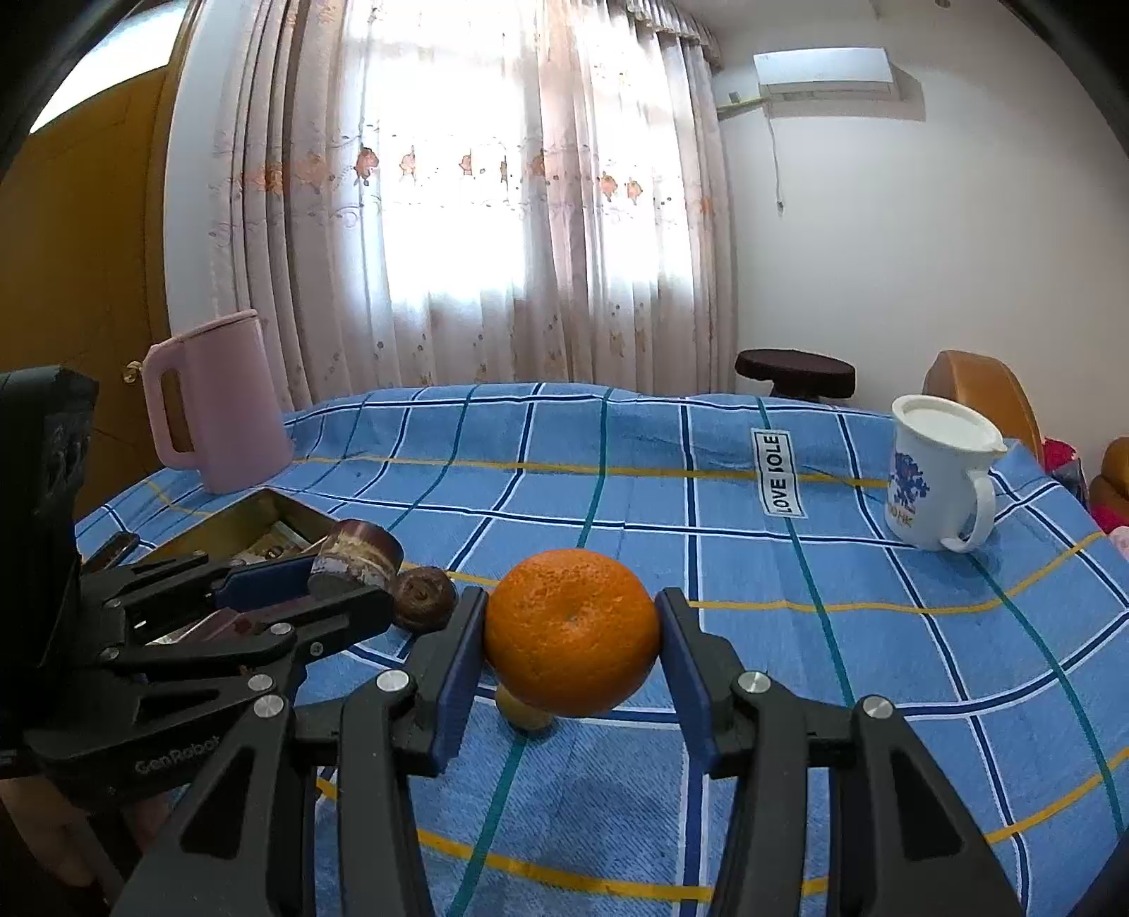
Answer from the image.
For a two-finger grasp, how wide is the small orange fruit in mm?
43 mm
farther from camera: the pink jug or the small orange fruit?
the pink jug
